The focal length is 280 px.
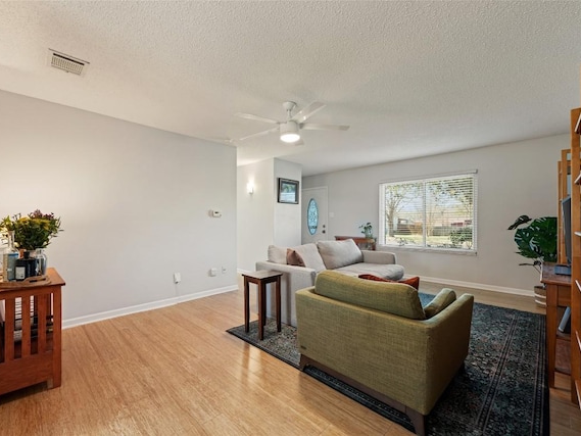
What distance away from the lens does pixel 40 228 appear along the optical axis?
202 cm

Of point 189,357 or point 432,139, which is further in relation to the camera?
point 432,139

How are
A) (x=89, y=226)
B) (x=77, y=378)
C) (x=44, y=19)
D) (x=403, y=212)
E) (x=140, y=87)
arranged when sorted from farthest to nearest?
1. (x=403, y=212)
2. (x=89, y=226)
3. (x=140, y=87)
4. (x=77, y=378)
5. (x=44, y=19)

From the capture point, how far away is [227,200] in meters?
4.64

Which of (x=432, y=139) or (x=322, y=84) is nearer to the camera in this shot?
(x=322, y=84)

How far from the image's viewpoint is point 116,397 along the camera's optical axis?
1922 mm

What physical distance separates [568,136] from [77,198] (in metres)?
6.57

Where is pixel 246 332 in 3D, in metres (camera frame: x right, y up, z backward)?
(-0.46, -1.19, -2.92)

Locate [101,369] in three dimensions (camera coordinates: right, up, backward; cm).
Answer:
(-153, -122, -227)

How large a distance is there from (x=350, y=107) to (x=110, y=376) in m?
3.34

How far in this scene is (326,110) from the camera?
3.22 m

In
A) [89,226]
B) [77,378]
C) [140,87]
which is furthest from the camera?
[89,226]

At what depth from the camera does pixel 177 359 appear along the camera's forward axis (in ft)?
7.92

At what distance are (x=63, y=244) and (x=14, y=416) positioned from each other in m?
1.83

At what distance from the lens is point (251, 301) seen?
13.2 feet

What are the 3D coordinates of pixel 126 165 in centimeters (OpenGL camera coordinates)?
(-209, 66, -356)

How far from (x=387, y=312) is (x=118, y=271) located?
3.24 m

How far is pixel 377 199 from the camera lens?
626 centimetres

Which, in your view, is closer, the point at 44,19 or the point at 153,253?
the point at 44,19

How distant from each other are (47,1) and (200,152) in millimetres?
2697

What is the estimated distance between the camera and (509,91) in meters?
2.74

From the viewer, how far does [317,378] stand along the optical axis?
83.9 inches

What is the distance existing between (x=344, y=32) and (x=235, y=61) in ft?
2.85
